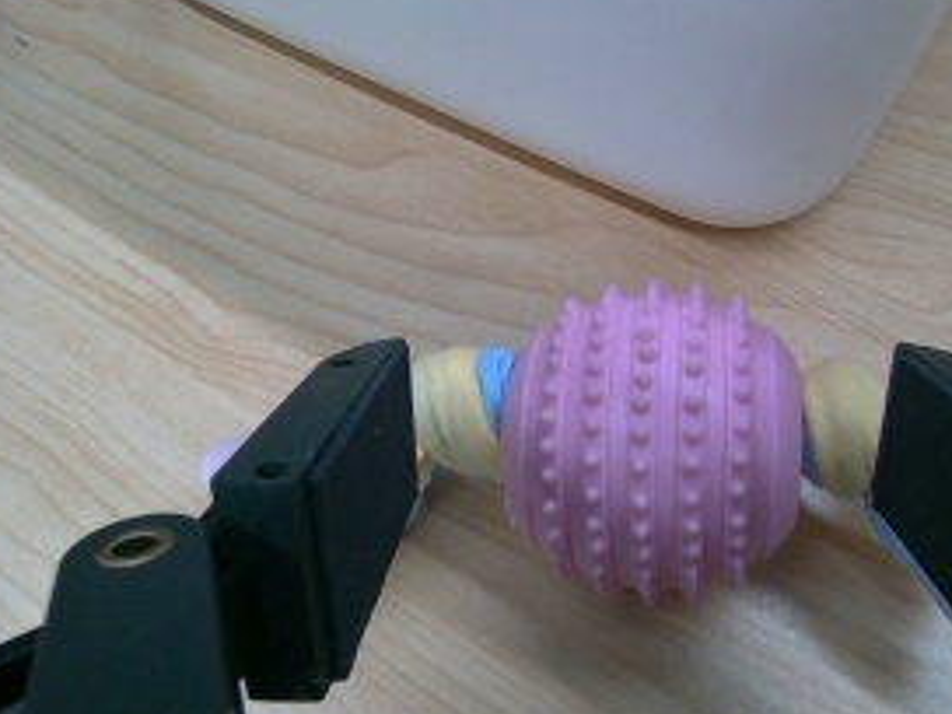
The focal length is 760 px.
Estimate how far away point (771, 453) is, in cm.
11.5
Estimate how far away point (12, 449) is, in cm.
17.0
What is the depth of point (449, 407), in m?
0.134
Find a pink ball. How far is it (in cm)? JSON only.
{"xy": [652, 393], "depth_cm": 11.4}
